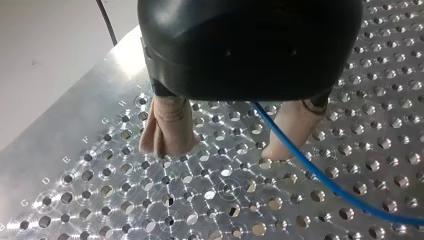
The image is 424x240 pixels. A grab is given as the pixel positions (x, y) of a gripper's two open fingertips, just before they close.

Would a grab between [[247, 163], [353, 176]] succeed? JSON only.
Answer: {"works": true}

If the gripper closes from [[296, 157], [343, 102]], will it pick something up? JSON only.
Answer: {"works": false, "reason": "finger_hits_object"}

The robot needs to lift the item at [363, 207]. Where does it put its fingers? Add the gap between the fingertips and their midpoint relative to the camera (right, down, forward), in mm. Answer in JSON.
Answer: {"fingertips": [[272, 174], [417, 207]], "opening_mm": 84, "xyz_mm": [77, 37, 184]}

